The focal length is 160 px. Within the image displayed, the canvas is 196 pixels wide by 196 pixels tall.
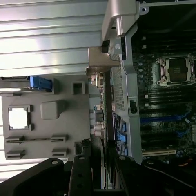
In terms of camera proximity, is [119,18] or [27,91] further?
[27,91]

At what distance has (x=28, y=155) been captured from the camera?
39.4cm

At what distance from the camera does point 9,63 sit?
397 mm

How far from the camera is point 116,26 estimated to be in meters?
0.255

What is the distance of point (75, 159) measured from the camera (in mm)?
107

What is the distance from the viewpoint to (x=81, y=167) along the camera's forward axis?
9.5 centimetres

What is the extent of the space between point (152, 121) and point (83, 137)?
0.177 m

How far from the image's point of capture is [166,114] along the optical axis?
0.403 m

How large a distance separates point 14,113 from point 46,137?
0.097 m

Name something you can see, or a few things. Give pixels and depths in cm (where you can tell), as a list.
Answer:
- gpu (102, 110)
- silver bracket (98, 60): 12.7 cm

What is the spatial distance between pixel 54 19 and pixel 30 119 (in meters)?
0.260

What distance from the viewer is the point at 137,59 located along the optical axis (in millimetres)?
395

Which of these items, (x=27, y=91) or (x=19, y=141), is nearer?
(x=27, y=91)

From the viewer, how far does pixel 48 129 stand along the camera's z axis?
1.306 feet

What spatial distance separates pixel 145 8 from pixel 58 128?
313mm

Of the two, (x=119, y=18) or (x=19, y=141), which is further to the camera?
(x=19, y=141)

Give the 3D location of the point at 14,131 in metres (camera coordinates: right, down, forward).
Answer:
(-0.205, 0.083, 0.381)

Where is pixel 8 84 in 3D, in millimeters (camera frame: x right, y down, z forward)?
(-142, -21, 246)
